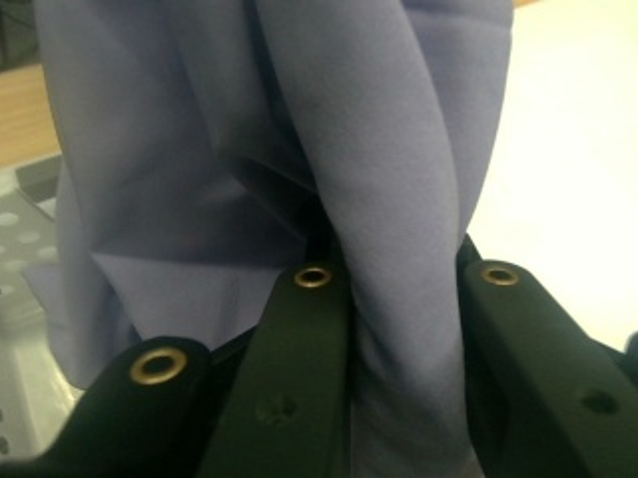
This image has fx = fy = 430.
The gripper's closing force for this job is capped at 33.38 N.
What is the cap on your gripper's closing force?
33.38 N
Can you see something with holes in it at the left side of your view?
Yes, there is a pale perforated container at the left.
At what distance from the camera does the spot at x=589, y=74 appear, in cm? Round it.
From the look of it, the spot at x=589, y=74 is 34 cm from the camera.
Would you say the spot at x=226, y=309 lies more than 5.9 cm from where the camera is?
Yep.
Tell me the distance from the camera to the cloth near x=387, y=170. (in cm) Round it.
In this image, the depth of the cloth near x=387, y=170 is roughly 7 cm.
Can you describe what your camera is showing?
A bluish-purple piece of fabric hangs between dark gripper fingers with brass-coloured rings, with a pale perforated container at the left and a bright white surface at the right.
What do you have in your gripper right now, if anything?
A bluish-purple cloth
